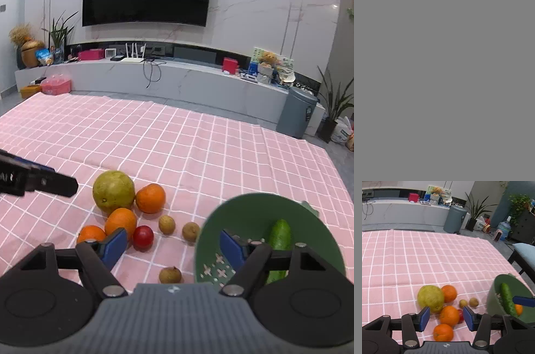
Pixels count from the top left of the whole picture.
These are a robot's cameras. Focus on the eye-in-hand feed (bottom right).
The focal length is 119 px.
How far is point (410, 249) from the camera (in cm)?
42.5
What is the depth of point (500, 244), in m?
2.051
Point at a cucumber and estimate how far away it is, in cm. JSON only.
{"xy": [507, 298], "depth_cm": 32.7}
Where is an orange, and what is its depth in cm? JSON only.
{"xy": [519, 309], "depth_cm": 32.1}
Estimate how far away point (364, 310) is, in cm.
21.6
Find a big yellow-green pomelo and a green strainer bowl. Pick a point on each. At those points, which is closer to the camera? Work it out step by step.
Big yellow-green pomelo: pixel (430, 297), depth ≈ 23.5 cm
Green strainer bowl: pixel (522, 285), depth ≈ 34.8 cm
Compare the depths: 23.5 < 34.8
Closer to the camera: big yellow-green pomelo
